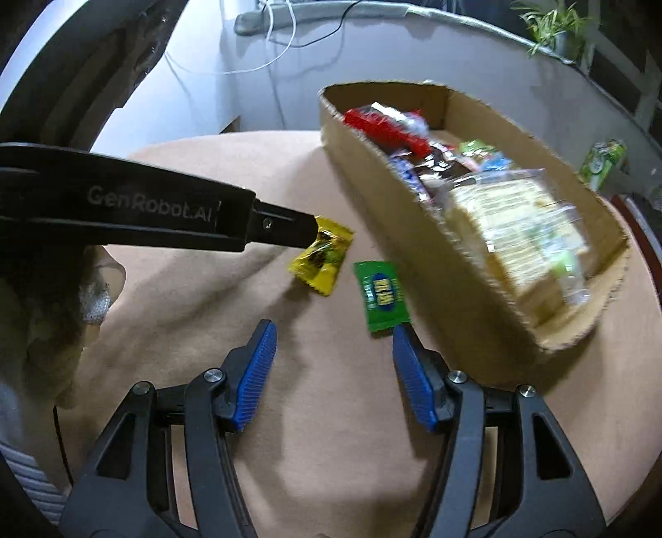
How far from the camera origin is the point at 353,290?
0.146 m

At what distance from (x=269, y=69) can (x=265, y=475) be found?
0.761m

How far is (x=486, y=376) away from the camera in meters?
0.095

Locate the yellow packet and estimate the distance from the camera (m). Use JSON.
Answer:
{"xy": [323, 261], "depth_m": 0.152}

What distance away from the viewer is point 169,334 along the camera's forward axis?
12.8 cm

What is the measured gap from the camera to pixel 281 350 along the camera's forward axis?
0.125 meters

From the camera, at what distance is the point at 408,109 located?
0.791 feet

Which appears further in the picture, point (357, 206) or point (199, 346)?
point (357, 206)

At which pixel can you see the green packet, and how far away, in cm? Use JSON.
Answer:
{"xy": [381, 294], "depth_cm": 14.0}

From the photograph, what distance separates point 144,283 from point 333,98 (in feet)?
0.751

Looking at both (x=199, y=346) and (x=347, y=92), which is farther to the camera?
(x=347, y=92)

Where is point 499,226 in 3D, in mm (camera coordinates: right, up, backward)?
(93, 20, -120)

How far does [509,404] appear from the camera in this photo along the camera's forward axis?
6.0 centimetres

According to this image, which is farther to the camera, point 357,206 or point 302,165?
point 302,165

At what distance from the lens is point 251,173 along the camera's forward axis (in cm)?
21.7

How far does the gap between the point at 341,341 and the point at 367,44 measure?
2.087 ft

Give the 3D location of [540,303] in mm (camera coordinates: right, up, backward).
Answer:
(121, -24, -110)

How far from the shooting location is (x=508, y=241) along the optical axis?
115mm

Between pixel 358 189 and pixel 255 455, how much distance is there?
18.3 cm
